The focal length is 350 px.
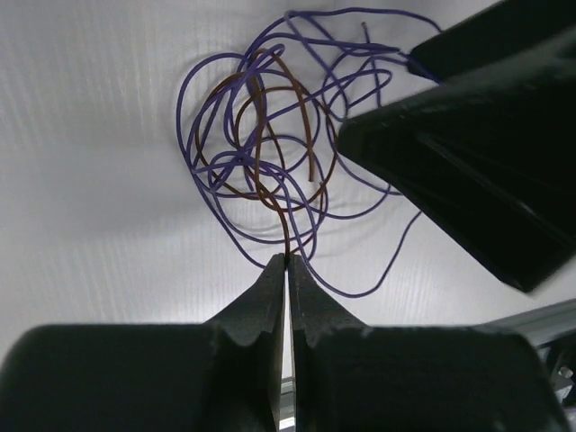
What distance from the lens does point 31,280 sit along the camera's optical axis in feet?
0.527

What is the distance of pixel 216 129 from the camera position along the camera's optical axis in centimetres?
16.6

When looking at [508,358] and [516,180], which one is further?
[516,180]

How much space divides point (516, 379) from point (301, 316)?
0.186 ft

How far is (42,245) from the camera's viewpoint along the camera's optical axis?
157mm

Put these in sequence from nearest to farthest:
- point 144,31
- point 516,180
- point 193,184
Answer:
point 516,180 < point 144,31 < point 193,184

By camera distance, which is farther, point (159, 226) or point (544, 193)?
point (159, 226)

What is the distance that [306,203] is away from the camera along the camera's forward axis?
0.197 m

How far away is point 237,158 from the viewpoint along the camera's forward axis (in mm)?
173

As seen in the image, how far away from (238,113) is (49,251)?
0.352 ft

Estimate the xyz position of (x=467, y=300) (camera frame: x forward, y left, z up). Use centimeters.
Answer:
(28.7, -14.5, -6.4)

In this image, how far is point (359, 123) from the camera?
0.399 feet

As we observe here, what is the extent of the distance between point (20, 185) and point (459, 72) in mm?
196

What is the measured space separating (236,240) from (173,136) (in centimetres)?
6.2

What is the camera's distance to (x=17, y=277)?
0.519ft

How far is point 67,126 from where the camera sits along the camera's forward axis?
0.144m

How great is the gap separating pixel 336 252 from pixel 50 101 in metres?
0.162

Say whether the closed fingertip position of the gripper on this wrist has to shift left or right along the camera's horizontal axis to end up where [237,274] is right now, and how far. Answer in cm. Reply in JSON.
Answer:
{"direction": "left", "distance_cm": 2.8}

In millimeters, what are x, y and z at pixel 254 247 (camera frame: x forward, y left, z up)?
(197, 20, -15)

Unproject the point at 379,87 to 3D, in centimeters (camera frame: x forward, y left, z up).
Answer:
(18.9, -4.8, 7.2)

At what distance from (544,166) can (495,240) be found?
2.7 centimetres

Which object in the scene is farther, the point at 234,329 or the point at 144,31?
the point at 144,31

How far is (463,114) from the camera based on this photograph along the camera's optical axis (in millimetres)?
95

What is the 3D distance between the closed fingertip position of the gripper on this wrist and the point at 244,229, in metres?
0.049

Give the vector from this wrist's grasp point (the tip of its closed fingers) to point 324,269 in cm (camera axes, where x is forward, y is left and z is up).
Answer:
(7.1, -2.3, -1.3)

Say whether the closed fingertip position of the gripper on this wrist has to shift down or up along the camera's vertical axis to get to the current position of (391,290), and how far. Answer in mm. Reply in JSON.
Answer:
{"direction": "down", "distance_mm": 31}

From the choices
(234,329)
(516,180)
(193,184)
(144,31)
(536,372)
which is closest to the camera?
(536,372)
